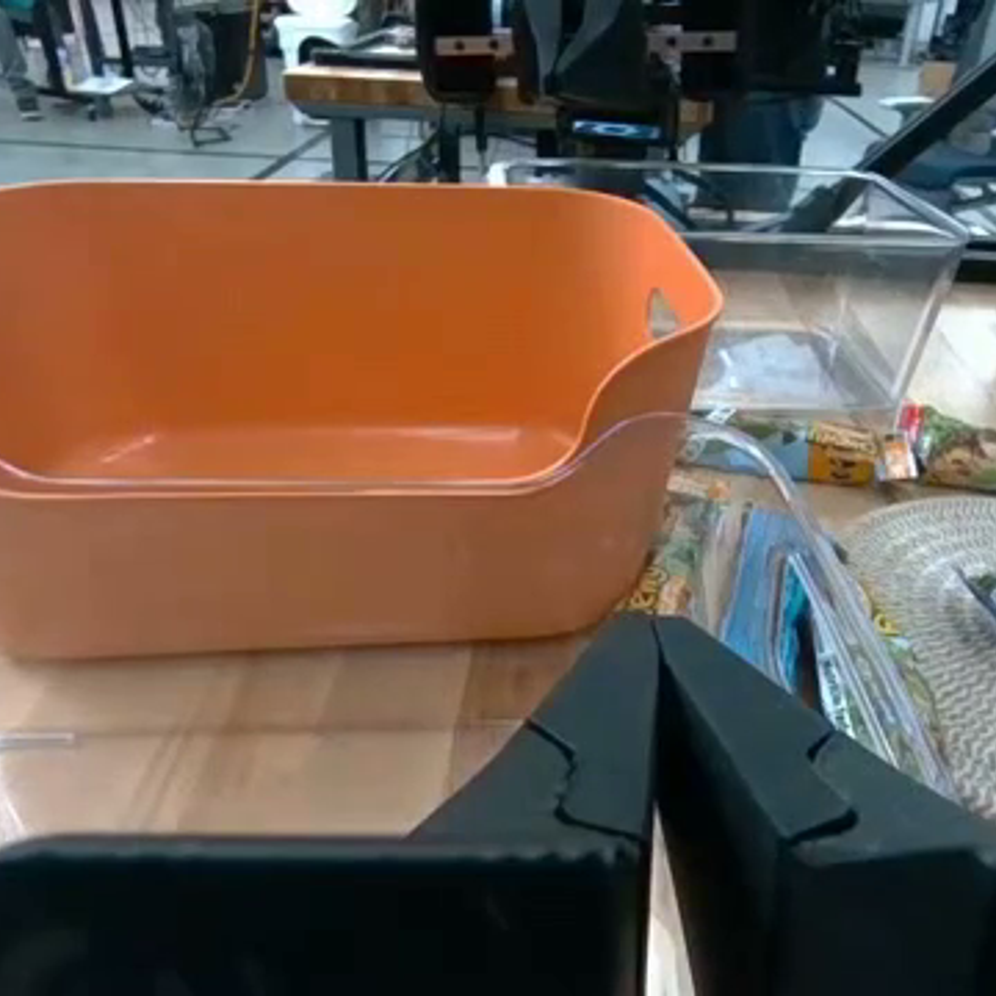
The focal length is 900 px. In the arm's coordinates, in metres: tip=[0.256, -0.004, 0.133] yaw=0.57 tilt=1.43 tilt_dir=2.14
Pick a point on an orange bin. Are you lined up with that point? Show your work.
Orange bin: pixel (253, 432)
Where the gripper would land, going straight down: below the image
Gap right in the image ≈ -0.169 m
Gap up in the image ≈ 0.316 m
Image right, in the arm's axes = (cos(yaw), sin(yaw)) = (cos(0.57), sin(0.57)) = (0.842, 0.540)
Image up, in the arm's axes = (-sin(yaw), cos(yaw)) = (-0.540, 0.842)
Move = gap right * image right + gap up * image up = -0.169 * (0.842, 0.540) + 0.316 * (-0.540, 0.842) = (-0.313, 0.175) m
Goal = tip + move = (0.256, -0.004) + (-0.313, 0.175) = (-0.057, 0.171) m
Distance to move = sqrt((-0.313)^2 + 0.175^2) = 0.359 m
Lined up (within 0.02 m)? 0.359 >= 0.02, so no
